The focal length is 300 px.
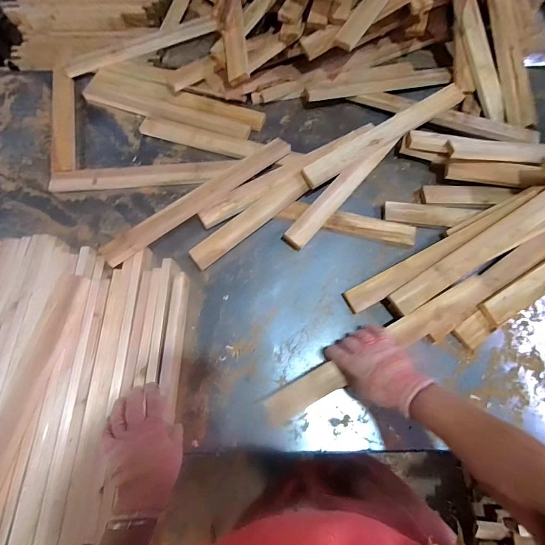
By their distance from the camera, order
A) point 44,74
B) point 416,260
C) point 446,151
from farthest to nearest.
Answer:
point 44,74 > point 446,151 > point 416,260

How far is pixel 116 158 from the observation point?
0.793 m

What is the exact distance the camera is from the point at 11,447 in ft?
1.687

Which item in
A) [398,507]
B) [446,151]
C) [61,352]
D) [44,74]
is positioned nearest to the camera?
[398,507]

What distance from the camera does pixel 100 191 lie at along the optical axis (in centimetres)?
75.6

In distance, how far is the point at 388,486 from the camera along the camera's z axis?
56.2 centimetres

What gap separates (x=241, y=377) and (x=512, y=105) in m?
1.015

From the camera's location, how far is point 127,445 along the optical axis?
1.501ft

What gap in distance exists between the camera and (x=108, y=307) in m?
0.605

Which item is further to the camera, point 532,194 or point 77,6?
point 77,6

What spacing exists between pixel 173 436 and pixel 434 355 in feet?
1.682

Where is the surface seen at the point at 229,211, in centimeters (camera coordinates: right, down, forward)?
(-9.8, -13.9, 69.3)

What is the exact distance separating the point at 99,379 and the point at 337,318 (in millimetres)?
470

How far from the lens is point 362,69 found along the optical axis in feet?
2.938

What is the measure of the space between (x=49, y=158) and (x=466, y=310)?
1051 mm

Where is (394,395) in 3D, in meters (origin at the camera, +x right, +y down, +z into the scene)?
(0.182, 0.183, 0.455)

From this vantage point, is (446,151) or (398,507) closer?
(398,507)

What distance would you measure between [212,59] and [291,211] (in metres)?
0.507

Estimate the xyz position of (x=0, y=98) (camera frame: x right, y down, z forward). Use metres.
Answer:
(-0.791, -0.505, 0.881)

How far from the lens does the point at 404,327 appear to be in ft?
1.961

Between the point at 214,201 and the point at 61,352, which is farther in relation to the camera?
the point at 214,201

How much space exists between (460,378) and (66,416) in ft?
2.420

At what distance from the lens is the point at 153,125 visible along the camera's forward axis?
81.1 centimetres
